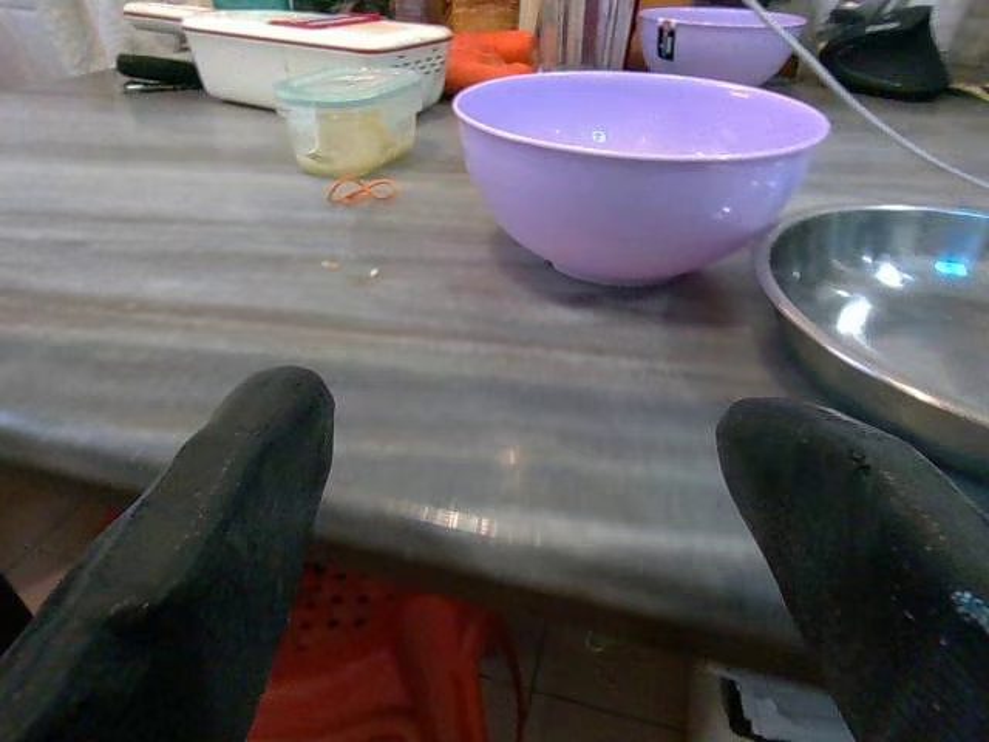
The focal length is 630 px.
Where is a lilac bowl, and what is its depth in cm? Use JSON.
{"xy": [629, 178], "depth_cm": 19.7}
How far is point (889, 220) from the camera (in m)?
0.235
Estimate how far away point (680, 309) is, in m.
0.235
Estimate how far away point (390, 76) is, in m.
0.377
